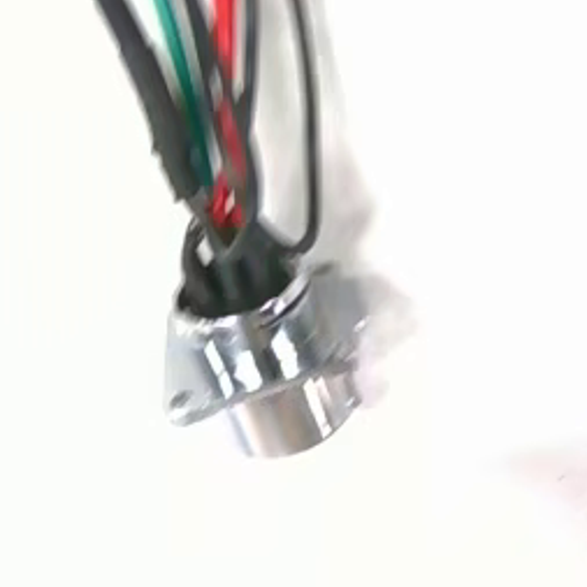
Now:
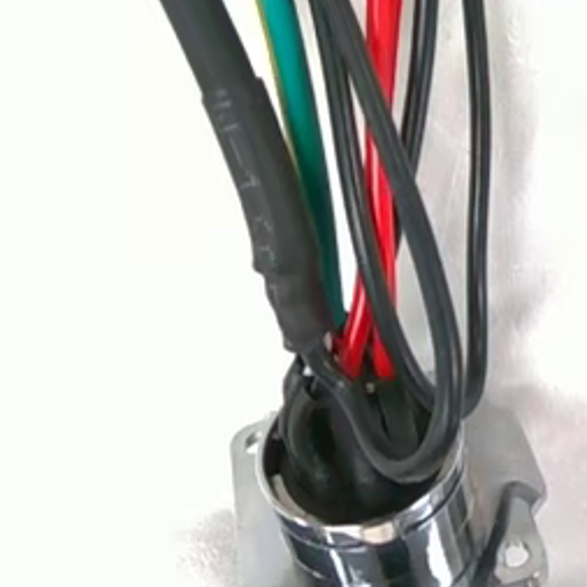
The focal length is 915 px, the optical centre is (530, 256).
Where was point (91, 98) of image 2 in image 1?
[64, 85]
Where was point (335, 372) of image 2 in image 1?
[197, 214]
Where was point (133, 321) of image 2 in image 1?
[94, 237]
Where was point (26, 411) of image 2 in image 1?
[25, 305]
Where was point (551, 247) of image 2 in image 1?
[375, 173]
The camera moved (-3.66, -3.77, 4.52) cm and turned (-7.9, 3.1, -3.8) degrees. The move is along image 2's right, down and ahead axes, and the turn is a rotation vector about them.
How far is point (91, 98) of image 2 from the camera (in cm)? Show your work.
Match in image 1: (64, 85)
Lens distortion: small
With the camera's turn undone = (64, 85) rotated by (7.9, -3.1, 3.8) degrees = (-3, -92)
Parallax in y = -92 - 98 = -190 px
Pixels from centre = -92 - 256 = -348 px
Depth = (focal length * move down - pixels from centre * move ahead) / parallax = (915 * (-3.77) - (-348) * 4.52) / (-190) = (-3449.55 - (-1572.96)) / (-190) = -1876.59 / (-190) = 9.9 cm
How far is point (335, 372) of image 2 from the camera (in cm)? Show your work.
Match in image 1: (197, 214)
Lens distortion: small
With the camera's turn undone = (197, 214) rotated by (7.9, -3.1, 3.8) degrees = (141, 59)
Parallax in y = 59 - 372 = -313 px
Pixels from centre = 59 - 256 = -197 px
Depth = (focal length * move down - pixels from centre * move ahead) / parallax = (915 * (-3.77) - (-197) * 4.52) / (-313) = (-3449.55 - (-890.44)) / (-313) = -2559.11 / (-313) = 8.2 cm
